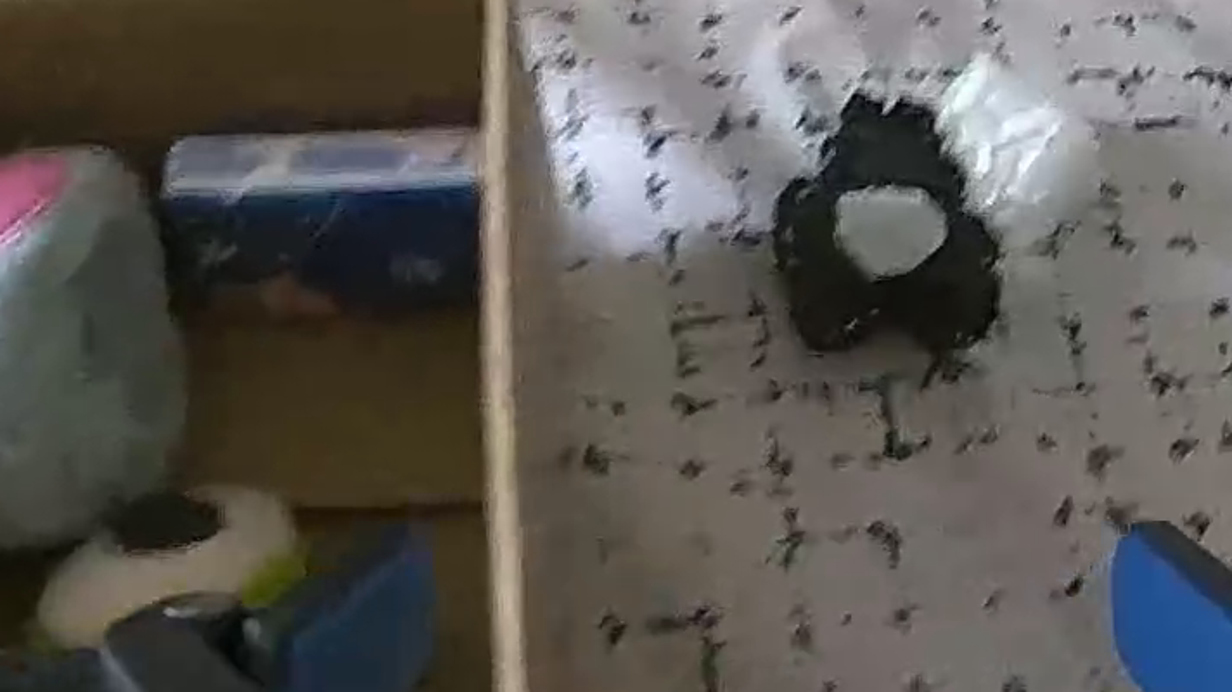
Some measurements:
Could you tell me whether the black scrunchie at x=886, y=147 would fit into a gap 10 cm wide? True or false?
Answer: true
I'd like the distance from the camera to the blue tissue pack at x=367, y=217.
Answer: Somewhere near 26.2 cm.
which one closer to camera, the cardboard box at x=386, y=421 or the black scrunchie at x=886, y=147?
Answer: It's the cardboard box.
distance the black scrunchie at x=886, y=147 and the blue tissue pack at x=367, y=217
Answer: approx 13.0 cm
